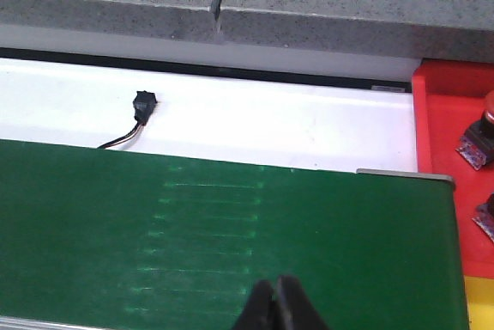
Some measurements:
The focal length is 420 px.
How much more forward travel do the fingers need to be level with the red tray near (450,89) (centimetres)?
38.4 centimetres.

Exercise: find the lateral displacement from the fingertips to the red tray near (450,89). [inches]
For the red tray near (450,89): 7.5 inches right.

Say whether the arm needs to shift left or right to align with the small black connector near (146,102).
Left!

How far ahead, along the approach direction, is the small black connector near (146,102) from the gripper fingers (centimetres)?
Around 37.8 centimetres to go.

